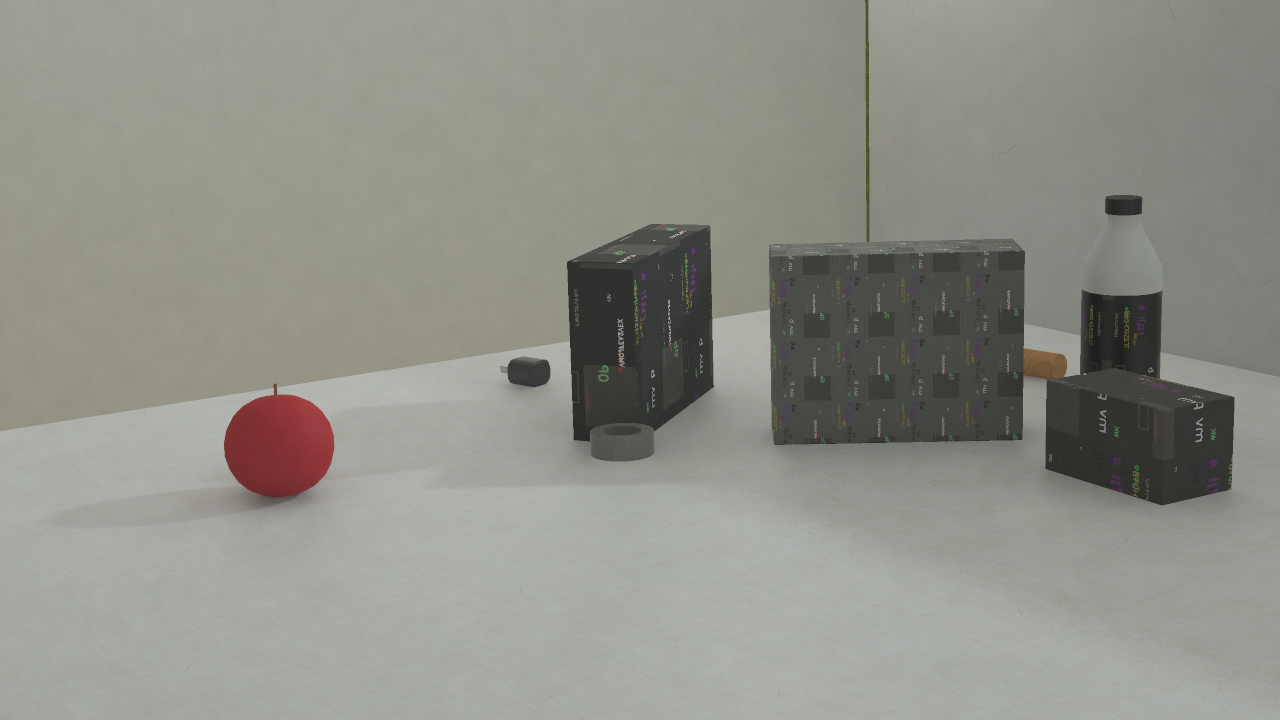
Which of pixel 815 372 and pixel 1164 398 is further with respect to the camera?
pixel 815 372

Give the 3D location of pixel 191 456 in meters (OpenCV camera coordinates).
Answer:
(-0.375, 0.081, 1.647)

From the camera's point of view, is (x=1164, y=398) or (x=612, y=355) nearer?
(x=1164, y=398)

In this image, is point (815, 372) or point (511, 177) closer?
point (815, 372)

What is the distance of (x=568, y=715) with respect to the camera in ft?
3.53

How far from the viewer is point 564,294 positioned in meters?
4.61

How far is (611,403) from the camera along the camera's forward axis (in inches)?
64.64

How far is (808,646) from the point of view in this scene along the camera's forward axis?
3.837ft

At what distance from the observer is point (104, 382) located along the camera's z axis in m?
3.94

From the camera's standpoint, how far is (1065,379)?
1516 millimetres

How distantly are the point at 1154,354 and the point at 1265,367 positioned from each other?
0.796 ft

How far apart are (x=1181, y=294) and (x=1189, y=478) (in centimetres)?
50.0

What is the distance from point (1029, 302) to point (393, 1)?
8.001 feet

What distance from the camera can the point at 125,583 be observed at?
4.341 feet

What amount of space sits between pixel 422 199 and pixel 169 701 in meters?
3.27

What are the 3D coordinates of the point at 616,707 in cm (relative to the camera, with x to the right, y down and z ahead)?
(-1.3, 19.2, 108.6)

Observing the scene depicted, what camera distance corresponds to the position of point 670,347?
1.71 m
